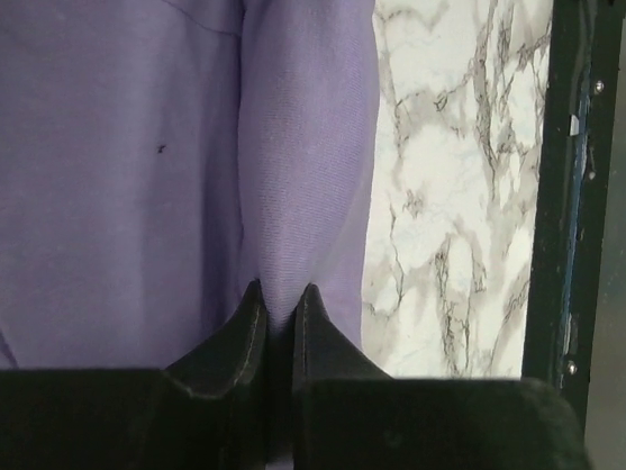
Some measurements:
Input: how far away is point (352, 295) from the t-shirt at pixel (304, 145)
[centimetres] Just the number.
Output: 8.4
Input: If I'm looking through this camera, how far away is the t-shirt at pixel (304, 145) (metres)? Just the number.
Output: 0.132
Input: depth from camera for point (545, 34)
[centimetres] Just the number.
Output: 31.7
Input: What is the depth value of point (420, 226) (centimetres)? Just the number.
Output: 24.7
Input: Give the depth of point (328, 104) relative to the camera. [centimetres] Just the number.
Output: 13.5
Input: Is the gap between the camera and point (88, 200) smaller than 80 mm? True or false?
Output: false
